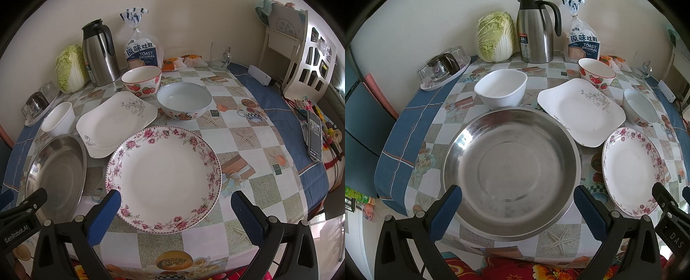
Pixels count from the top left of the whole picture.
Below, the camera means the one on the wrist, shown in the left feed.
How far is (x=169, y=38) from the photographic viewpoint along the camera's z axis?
16.79 inches

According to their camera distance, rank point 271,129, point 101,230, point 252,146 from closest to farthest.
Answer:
1. point 101,230
2. point 252,146
3. point 271,129

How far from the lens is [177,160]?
23.3 centimetres

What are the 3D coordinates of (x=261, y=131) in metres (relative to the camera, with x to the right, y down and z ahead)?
(0.214, -0.051, 0.275)

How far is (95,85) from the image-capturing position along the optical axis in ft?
1.363

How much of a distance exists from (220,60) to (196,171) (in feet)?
1.626

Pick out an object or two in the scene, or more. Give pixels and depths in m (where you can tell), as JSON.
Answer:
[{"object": "glass mug", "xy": [219, 57]}, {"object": "round floral plate", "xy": [164, 178], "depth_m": 0.215}, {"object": "phone", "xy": [314, 136]}, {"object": "strawberry bowl", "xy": [141, 80]}, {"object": "toast bag", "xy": [142, 53], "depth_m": 0.355}]

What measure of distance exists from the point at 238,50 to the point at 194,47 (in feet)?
0.780

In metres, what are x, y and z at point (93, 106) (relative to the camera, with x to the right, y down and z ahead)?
(-0.256, -0.141, 0.341)

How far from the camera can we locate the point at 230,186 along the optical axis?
20.9 centimetres

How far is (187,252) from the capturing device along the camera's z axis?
0.153m

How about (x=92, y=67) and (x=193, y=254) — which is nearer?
(x=193, y=254)

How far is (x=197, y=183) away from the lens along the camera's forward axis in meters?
0.208

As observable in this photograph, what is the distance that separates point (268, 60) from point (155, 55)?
0.628 meters

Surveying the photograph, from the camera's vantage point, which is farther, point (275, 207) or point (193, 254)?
point (275, 207)

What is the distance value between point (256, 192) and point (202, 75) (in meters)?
0.424

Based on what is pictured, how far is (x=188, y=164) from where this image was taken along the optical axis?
0.228 m

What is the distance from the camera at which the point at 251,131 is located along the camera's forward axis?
27.5 cm
